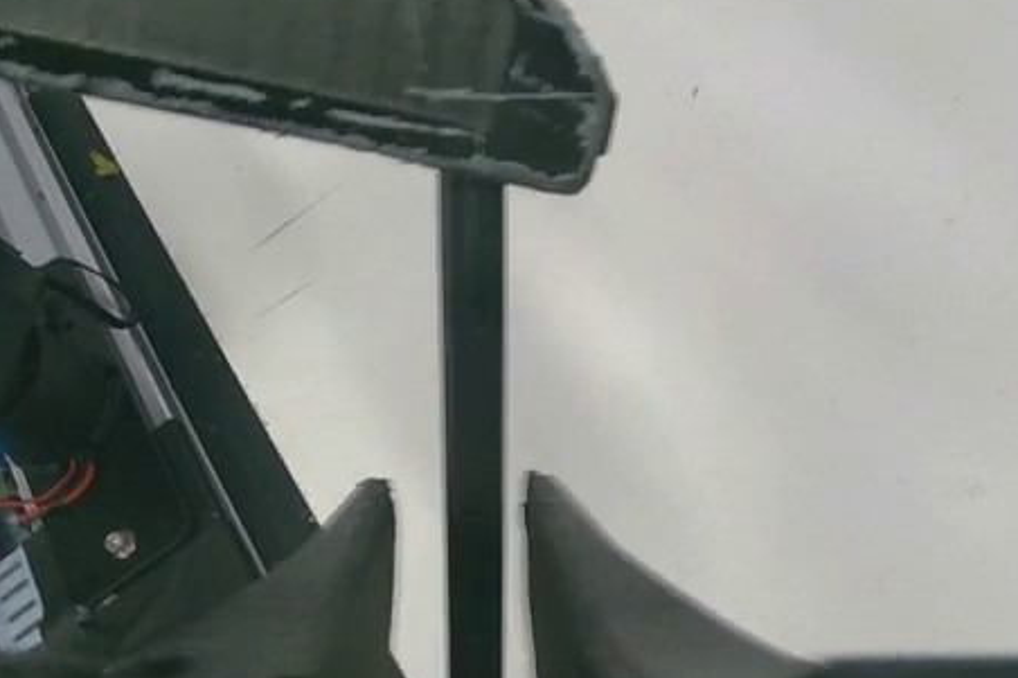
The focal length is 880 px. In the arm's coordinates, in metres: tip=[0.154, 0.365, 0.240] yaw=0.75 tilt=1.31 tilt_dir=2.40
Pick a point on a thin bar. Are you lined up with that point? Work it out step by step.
Thin bar: pixel (471, 516)
Going straight down, the gripper lands at: (617, 661)
Gap right in the picture ≈ 0.012 m (measured parallel to the ground, though from here the point appears left of the landing spot)
Gap up in the picture ≈ -0.015 m (measured parallel to the ground, though from here the point appears above the landing spot)
Picture right, in the arm's axes = (cos(yaw), sin(yaw)) = (cos(0.75), sin(0.75)) = (0.732, 0.682)
Picture up, in the arm's axes = (-sin(yaw), cos(yaw)) = (-0.682, 0.732)
Move = gap right × picture right + gap up × picture up = 0.012 × (0.732, 0.682) + (-0.015) × (-0.682, 0.732) = (0.019, -0.003) m
Target = tip + move = (0.154, 0.365) + (0.019, -0.003) = (0.173, 0.362) m
Length of the move = √(0.019² + (-0.003)²) = 0.019 m
Lined up (within 0.02 m)? 0.019 < 0.02, so yes
